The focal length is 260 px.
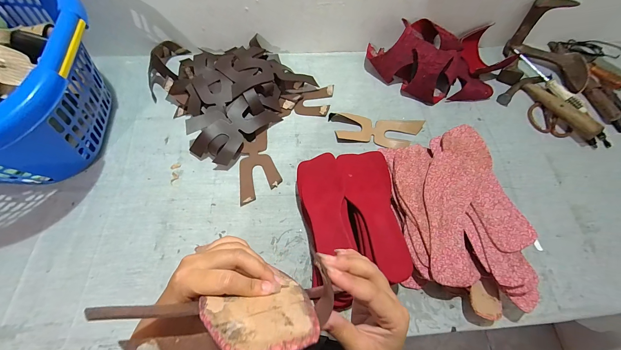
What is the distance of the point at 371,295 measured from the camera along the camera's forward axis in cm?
20.0

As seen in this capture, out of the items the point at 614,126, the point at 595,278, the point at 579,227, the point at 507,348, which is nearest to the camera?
the point at 595,278

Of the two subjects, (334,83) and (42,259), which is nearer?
(42,259)

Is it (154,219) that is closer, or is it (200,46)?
(154,219)

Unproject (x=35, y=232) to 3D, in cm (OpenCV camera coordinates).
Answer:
(-50.6, 10.6, 48.6)

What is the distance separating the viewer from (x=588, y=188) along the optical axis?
1.861 ft

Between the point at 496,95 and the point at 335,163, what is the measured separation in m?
0.495

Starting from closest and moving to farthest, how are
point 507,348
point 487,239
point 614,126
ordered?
point 487,239 → point 614,126 → point 507,348

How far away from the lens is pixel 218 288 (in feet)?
0.638

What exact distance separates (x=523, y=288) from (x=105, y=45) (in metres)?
1.015

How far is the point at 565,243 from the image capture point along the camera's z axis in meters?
0.514

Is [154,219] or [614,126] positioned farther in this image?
[614,126]

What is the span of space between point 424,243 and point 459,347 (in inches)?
37.23

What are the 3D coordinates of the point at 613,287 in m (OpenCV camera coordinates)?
(0.562, 0.208, 0.490)

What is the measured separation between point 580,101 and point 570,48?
0.828 ft

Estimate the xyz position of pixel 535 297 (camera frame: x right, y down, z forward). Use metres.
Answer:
(0.368, 0.200, 0.432)

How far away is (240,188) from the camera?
543 mm

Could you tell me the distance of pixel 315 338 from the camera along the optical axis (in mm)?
168

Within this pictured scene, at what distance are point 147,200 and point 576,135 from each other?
3.142 feet

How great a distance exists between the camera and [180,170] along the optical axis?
0.553 meters

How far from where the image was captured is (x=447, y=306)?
467mm

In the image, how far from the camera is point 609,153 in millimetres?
594

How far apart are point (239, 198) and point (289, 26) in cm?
43.4
